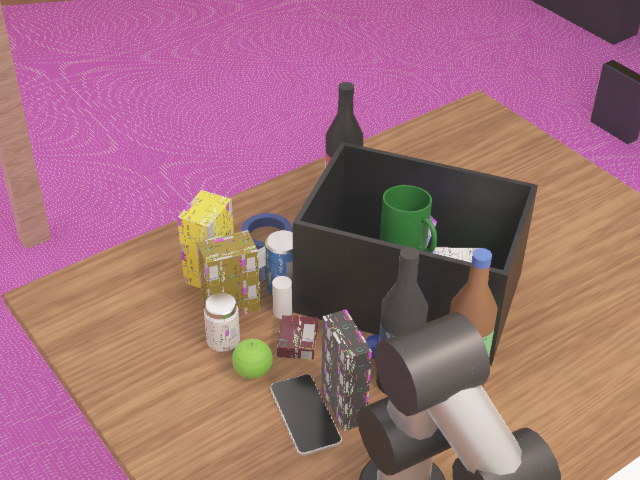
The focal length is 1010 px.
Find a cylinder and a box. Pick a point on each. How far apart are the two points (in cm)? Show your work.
Cylinder: at (282, 296), depth: about 184.9 cm
Box: at (345, 367), depth: about 159.2 cm
Offset across the image: about 14.6 cm
Depth offset = 184.9 - 159.2 = 25.7 cm
Total distance = sqrt(offset across the image^2 + depth offset^2) = sqrt(14.6^2 + 25.7^2) = 29.6 cm
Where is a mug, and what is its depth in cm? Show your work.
Position in the image: (407, 222)
Edges: (381, 215), (429, 219)
Size in pixels = sqrt((429 - 381)^2 + (219 - 215)^2) = 48 px
True size: about 8.5 cm
Depth = focal length * true size / size in pixels = 1010 * 8.5 / 48 = 178.9 cm
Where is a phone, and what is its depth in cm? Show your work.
Position in the image: (305, 415)
Edges: (285, 423), (325, 405)
Size in pixels = sqrt((325 - 285)^2 + (423 - 405)^2) = 44 px
True size: about 7.6 cm
Depth = focal length * true size / size in pixels = 1010 * 7.6 / 44 = 174.5 cm
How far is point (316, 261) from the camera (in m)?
1.794
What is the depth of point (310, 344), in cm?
180.2
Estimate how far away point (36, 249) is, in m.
3.105
